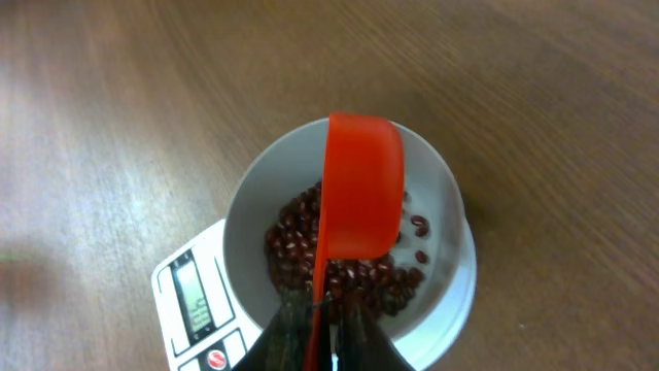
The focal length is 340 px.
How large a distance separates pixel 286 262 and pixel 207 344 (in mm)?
93

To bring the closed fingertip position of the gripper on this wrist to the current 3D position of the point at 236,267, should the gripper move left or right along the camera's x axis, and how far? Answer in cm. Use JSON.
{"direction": "left", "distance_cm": 4.6}

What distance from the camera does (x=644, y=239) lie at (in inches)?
7.69

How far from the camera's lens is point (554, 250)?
0.674ft

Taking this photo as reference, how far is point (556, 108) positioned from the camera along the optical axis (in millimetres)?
242

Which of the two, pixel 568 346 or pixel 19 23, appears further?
pixel 19 23

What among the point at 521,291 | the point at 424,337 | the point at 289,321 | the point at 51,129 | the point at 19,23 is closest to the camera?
the point at 289,321

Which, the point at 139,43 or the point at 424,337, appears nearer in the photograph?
the point at 424,337

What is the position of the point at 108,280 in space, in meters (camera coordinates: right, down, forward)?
(-0.193, 0.085, 0.293)

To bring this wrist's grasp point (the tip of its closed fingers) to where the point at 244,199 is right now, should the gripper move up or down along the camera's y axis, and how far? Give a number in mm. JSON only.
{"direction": "up", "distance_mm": 27}

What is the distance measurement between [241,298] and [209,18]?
38.3 centimetres

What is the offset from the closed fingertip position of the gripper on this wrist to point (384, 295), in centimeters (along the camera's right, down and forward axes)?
(3.1, 2.4, 8.3)

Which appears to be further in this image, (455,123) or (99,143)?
(99,143)

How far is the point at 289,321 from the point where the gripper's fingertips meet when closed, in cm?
2.3

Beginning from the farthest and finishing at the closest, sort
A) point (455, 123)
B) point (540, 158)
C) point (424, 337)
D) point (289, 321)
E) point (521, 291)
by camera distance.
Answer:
1. point (455, 123)
2. point (540, 158)
3. point (521, 291)
4. point (424, 337)
5. point (289, 321)

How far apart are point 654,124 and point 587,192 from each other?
2.61 inches

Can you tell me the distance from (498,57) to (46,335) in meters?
0.453

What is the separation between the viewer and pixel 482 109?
10.20 inches

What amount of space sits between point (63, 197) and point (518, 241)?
432mm

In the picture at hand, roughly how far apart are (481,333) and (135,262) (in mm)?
279

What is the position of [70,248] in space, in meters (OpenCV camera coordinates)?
(-0.250, 0.062, 0.323)

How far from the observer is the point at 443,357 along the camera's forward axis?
0.652ft

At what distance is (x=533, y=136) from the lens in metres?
0.239

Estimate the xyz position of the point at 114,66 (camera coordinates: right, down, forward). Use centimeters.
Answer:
(-27.7, -15.5, 43.4)

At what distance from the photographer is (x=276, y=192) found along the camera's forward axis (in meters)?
0.200

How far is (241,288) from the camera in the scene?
16.5 cm

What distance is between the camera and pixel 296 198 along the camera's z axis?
0.687 ft
